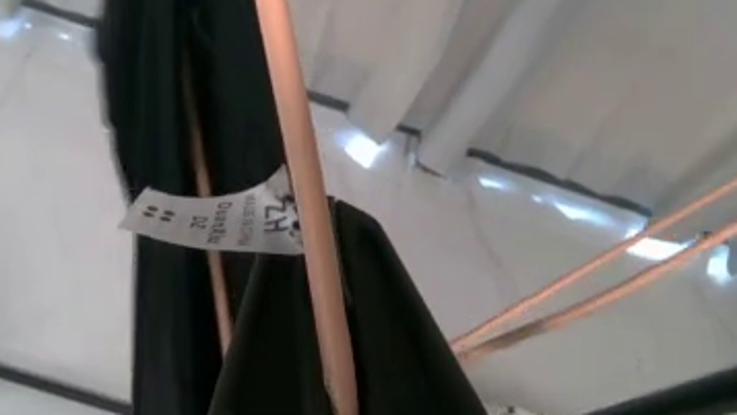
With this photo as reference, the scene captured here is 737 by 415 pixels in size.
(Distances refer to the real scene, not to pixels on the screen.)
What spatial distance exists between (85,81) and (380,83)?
58.6cm

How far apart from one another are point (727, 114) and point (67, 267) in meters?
1.174

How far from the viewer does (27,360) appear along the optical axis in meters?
1.010

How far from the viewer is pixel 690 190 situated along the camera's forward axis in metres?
1.414

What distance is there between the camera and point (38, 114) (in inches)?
48.07

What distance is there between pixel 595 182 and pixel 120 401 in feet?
3.358

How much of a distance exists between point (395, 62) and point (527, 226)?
43.8 cm

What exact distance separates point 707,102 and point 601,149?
0.200 meters

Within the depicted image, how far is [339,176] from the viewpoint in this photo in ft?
4.448

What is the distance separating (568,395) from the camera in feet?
4.205

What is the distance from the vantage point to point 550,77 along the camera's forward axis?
1249mm

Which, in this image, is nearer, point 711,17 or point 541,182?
point 711,17

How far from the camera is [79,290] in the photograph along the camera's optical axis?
1.090 metres

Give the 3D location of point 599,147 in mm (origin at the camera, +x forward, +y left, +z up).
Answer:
(1383, -439, 114)

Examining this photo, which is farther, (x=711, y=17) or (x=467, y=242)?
(x=467, y=242)

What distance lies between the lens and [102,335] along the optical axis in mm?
1066

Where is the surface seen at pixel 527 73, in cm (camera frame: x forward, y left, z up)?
(117.9, -25.8, 22.2)

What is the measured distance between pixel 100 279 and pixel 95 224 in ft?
0.359

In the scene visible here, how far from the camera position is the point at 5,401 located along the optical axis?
3.182ft

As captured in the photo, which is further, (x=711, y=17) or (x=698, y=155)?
(x=698, y=155)

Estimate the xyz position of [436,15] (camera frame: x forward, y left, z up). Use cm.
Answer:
(114.2, -10.6, 31.3)
